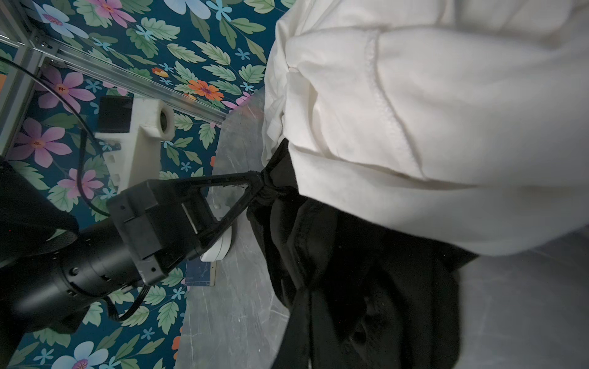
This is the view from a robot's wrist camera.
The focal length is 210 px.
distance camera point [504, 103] 6.4 cm
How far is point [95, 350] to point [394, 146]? 76.5 cm
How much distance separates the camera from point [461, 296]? 12.8 cm
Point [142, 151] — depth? 18.7 cm
